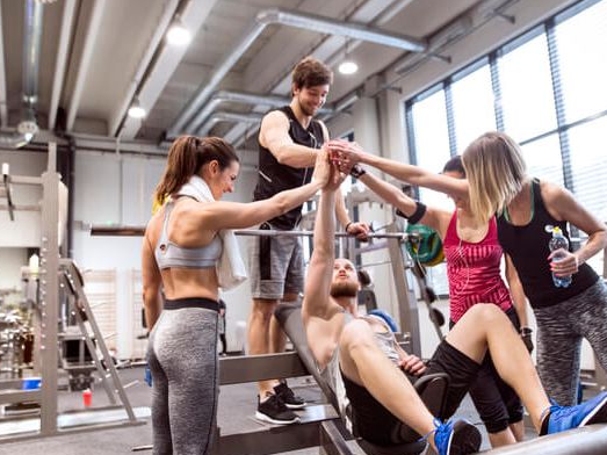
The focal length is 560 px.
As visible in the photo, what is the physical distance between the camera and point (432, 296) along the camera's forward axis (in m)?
4.50

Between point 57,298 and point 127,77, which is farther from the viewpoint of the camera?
point 127,77

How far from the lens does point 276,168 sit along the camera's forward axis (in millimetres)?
2635

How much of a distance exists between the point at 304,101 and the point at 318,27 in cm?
410

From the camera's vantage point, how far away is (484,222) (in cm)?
207

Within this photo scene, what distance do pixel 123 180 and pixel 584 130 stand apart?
8.48m

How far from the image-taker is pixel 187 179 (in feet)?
6.11

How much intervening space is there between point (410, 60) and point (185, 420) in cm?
683

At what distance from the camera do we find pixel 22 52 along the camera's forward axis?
7964 mm

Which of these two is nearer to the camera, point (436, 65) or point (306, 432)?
point (306, 432)

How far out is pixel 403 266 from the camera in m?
2.98

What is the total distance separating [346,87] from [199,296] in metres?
7.84

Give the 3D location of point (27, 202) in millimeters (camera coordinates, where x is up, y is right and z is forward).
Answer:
(469, -5202, 10633)

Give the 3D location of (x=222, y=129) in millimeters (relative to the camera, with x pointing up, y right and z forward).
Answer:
(1989, -1645, 11363)

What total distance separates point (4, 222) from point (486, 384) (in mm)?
10352

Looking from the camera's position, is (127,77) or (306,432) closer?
(306,432)

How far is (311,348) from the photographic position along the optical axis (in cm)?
224

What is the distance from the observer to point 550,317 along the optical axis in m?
1.94

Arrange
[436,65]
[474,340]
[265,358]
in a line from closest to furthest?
[474,340] < [265,358] < [436,65]

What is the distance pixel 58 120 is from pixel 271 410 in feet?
31.2

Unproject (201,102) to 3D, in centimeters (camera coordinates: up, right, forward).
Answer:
(193, -158, 866)

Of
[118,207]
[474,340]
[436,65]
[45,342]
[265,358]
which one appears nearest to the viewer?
[474,340]

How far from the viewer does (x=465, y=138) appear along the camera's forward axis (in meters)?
7.35
